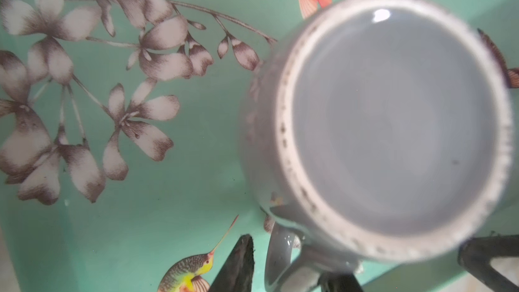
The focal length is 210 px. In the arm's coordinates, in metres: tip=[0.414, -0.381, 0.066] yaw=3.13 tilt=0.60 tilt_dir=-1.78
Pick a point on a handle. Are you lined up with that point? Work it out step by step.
Handle: at (328, 262)
Going straight down, the gripper lands at: (273, 219)
Offset right in the image: about 0.009 m
Offset up in the image: about 0.009 m (measured in the arm's xy plane; from this camera angle, the point appears below the landing spot)
Image right, in the arm's axes = (cos(yaw), sin(yaw)) = (cos(3.13), sin(3.13)) = (-1.000, 0.012)
Image up, in the arm's axes = (-sin(yaw), cos(yaw)) = (-0.012, -1.000)
Move = offset right * image right + offset up * image up = 0.009 * (-1.000, 0.012) + 0.009 * (-0.012, -1.000) = (-0.009, -0.009) m
New position = tip + move = (0.414, -0.381) + (-0.009, -0.009) = (0.405, -0.390) m
Length of the move = sqrt((-0.009)^2 + (-0.009)^2) = 0.013 m
Lined up (within 0.02 m)? 0.013 < 0.02, so yes
